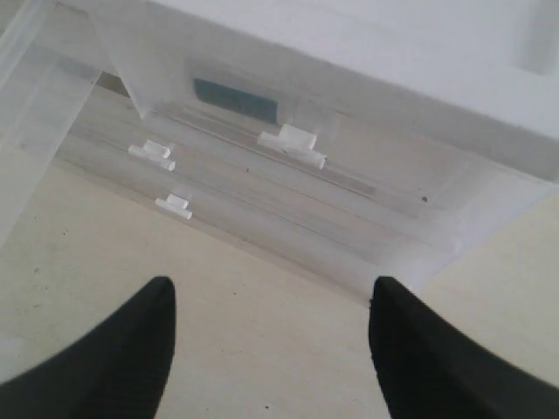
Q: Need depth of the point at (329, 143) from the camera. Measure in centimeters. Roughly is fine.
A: approximately 17 cm
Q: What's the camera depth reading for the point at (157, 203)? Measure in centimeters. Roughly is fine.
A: approximately 32 cm
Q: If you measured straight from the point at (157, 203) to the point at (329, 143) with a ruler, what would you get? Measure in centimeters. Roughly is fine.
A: approximately 19 cm
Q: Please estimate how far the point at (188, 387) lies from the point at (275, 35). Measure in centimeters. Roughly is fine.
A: approximately 26 cm
